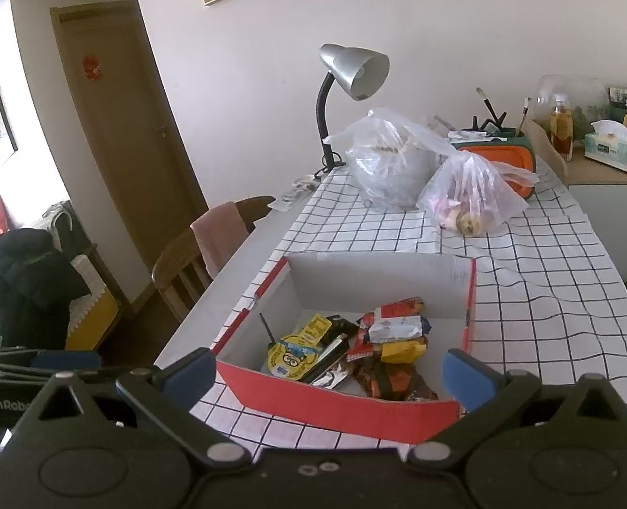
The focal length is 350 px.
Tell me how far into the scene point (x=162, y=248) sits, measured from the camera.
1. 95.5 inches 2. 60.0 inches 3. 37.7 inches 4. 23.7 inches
1

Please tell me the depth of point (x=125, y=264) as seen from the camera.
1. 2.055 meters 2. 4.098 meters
1

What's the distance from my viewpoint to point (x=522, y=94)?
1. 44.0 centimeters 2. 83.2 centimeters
2

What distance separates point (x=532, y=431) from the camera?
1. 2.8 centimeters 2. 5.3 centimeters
2

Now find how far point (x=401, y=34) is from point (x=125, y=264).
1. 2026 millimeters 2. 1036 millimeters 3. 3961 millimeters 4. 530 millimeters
1

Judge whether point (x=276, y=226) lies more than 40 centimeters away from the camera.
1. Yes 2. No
1

